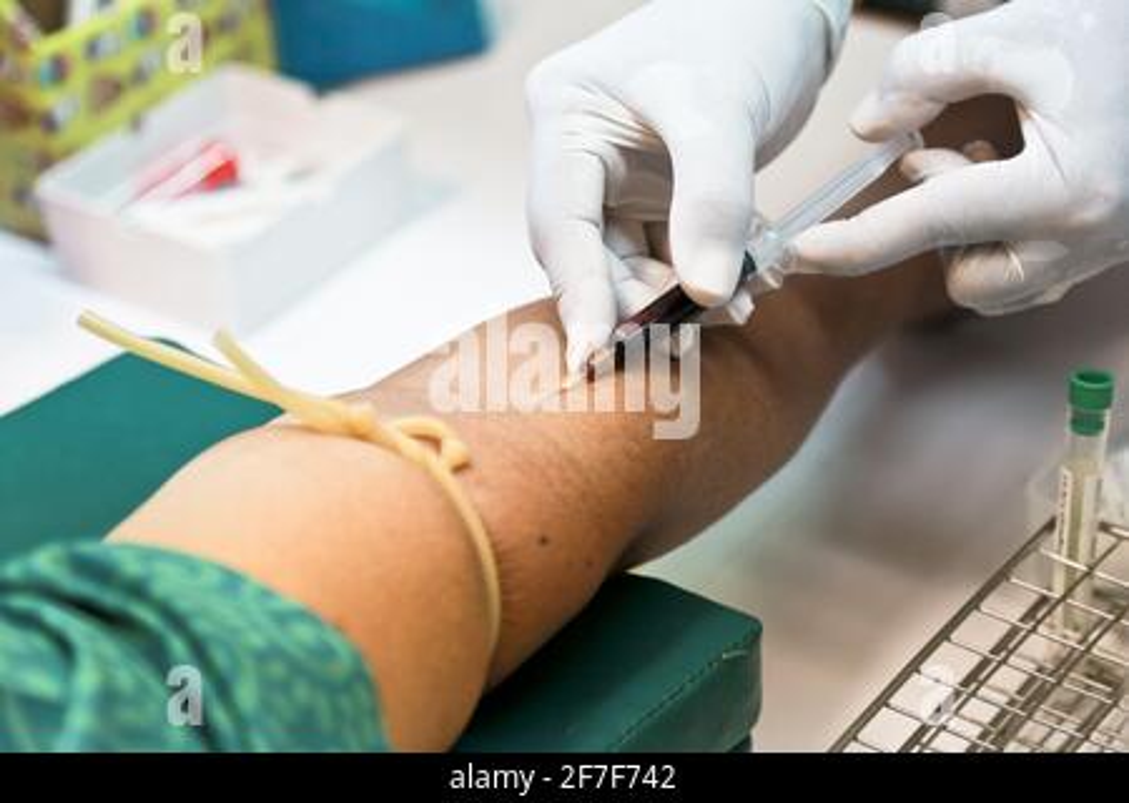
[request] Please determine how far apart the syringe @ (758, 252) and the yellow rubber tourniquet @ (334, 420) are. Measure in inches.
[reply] About 6.8 in.
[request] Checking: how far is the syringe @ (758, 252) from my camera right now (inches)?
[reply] 38.4 in.
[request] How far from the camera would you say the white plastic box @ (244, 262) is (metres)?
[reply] Somewhere near 1.226 m.
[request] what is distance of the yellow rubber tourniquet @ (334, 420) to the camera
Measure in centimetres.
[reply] Depth: 89.7 cm.
